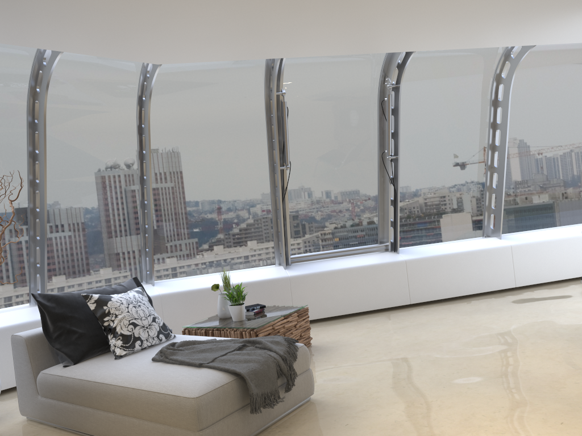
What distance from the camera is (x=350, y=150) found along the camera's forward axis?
650 centimetres

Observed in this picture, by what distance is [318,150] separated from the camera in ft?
21.0

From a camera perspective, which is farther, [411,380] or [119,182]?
[119,182]

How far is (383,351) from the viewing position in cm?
474

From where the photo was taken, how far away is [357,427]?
10.3 ft

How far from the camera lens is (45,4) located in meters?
3.25

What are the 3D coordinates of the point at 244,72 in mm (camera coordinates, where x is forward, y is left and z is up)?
(5790, 532, 1675)

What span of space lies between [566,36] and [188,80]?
4.08 metres

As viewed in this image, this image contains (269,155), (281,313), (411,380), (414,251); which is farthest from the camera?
(414,251)

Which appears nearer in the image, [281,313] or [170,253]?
[281,313]

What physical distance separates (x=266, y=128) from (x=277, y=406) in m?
3.69

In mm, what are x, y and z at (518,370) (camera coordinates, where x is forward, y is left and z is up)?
(3810, -1716, -1158)

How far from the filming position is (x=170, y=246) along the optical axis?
6292 mm

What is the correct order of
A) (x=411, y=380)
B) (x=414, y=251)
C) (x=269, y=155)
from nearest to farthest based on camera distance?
(x=411, y=380)
(x=269, y=155)
(x=414, y=251)

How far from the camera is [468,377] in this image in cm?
379

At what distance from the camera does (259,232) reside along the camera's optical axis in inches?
256

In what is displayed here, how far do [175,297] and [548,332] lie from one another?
395 cm

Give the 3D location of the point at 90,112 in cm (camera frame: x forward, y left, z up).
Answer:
(540, 215, 113)

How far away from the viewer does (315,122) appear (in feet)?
20.7

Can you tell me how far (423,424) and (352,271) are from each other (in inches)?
130

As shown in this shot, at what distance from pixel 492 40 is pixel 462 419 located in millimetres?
3779

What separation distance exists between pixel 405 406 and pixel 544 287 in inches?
173

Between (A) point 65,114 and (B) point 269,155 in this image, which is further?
(B) point 269,155
